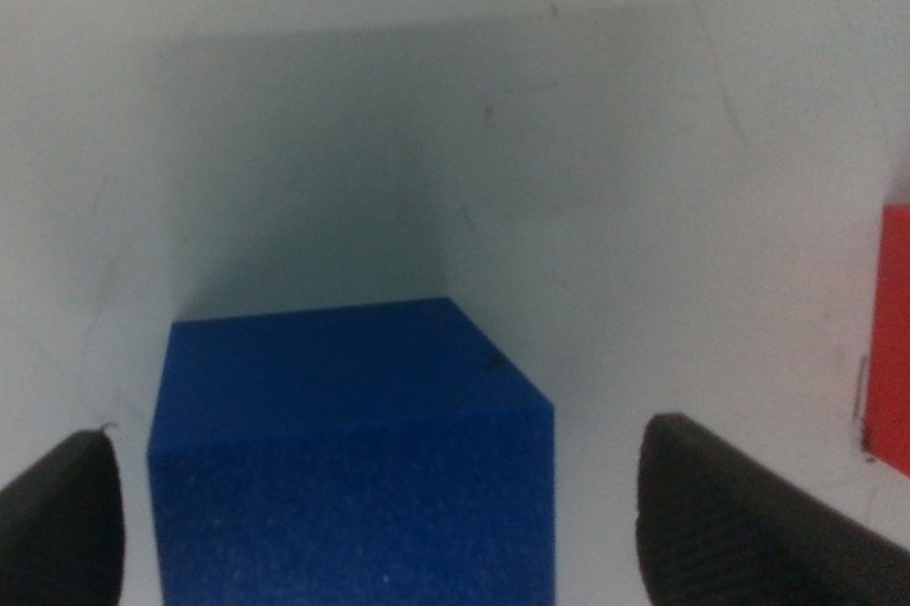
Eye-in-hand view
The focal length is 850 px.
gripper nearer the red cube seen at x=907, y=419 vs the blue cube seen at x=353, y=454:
blue cube
